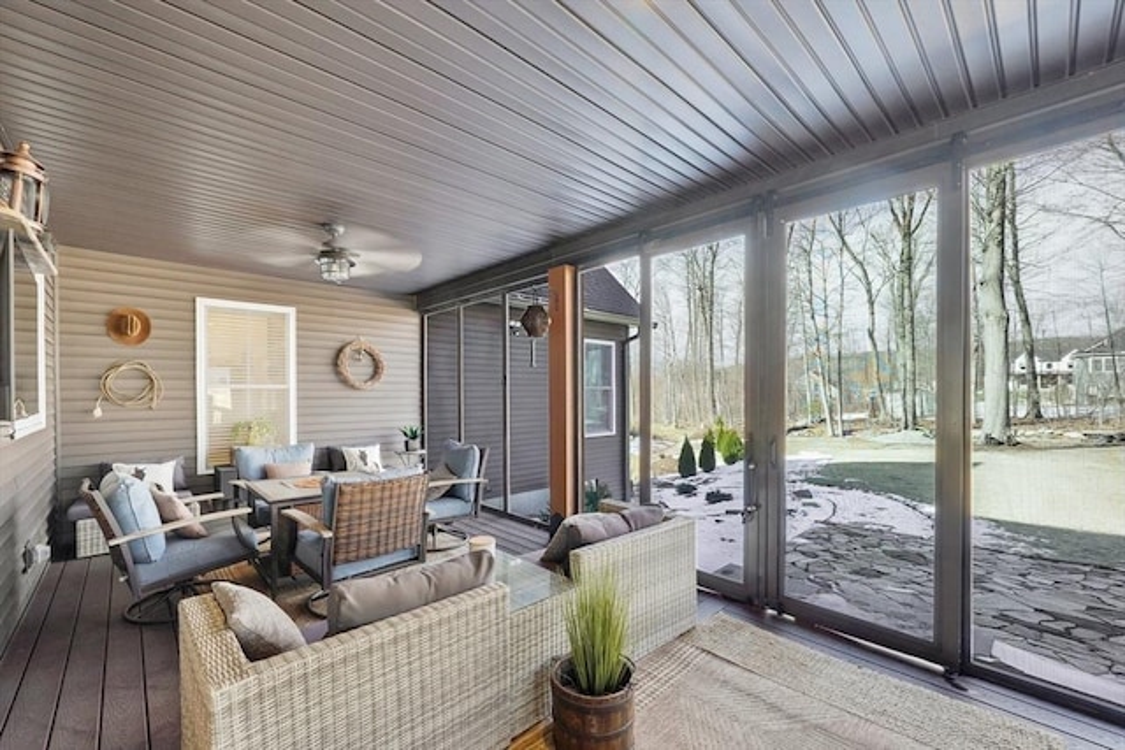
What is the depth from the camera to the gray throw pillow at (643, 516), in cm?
299.8
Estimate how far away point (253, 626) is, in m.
1.65
